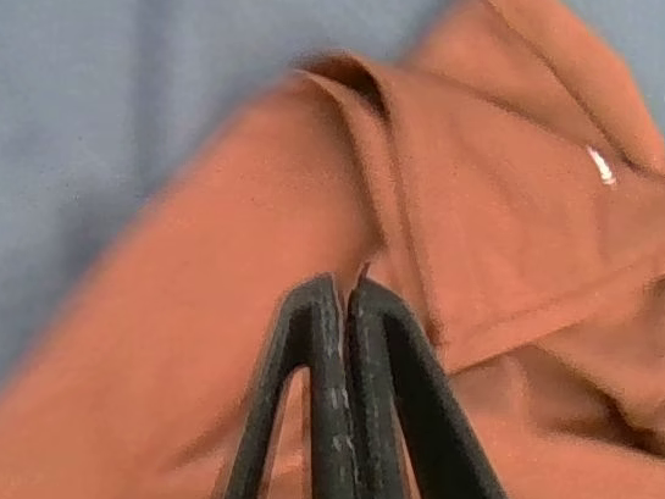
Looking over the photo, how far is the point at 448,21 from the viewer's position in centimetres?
29.9

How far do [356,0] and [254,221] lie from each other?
94 mm

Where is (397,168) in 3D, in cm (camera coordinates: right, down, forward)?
(2.0, -2.5, 26.0)

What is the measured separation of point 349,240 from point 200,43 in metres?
0.081

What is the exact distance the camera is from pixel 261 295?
247mm

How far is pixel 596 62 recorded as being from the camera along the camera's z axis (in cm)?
31.6

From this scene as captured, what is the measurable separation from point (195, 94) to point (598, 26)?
0.569 feet

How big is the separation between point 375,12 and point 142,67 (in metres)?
0.088

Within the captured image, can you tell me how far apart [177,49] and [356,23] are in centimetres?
6.7

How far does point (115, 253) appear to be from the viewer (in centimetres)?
23.7

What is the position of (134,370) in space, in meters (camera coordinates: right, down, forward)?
(-0.058, 0.035, 0.226)

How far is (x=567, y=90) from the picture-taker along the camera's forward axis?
318mm

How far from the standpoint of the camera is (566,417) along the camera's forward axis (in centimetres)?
29.0

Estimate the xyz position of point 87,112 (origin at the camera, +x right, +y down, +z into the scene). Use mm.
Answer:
(-77, -43, 249)

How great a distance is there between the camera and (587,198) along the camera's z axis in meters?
0.291

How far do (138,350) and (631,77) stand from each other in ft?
0.716

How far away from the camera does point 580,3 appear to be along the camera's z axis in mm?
336

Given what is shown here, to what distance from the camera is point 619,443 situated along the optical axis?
0.298 m
